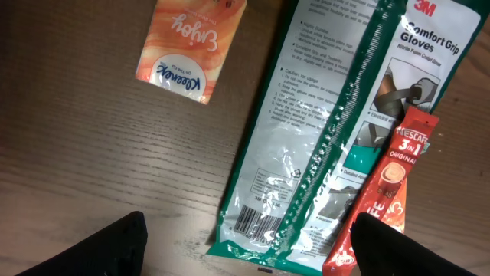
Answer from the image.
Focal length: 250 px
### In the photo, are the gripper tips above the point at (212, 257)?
Yes.

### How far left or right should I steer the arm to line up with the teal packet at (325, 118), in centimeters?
6.0 cm to the right.

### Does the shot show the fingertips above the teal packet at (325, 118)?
No.

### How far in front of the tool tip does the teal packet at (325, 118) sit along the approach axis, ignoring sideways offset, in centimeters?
10.3 cm.

